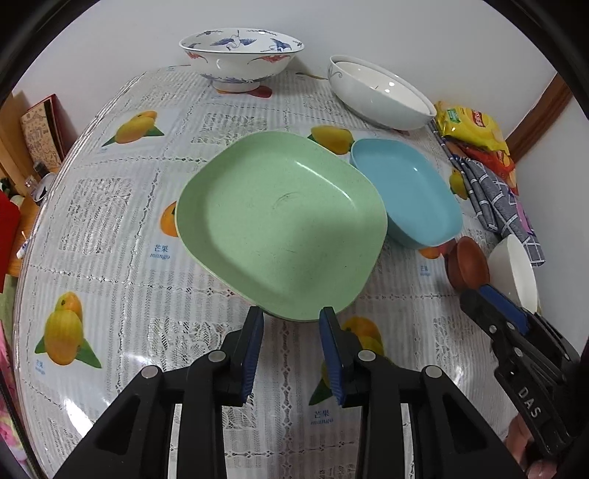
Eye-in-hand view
The surface at 313,439 sits 12.6 centimeters from the camera.
The surface at 482,261 sits 20.3 centimeters from the camera.
The surface at 282,292 sits 16.2 centimeters from the camera.
The green plate at pixel 280,225 sits 17.8 centimeters from the camera.
The surface at 114,248 sits 14.7 centimeters from the camera.
The surface at 165,367 sits 12.6 centimeters from the camera.
The camera sees the surface at 247,203 at a depth of 17.7 centimeters.
The depth of the surface at 328,182 is 19.8 centimeters.
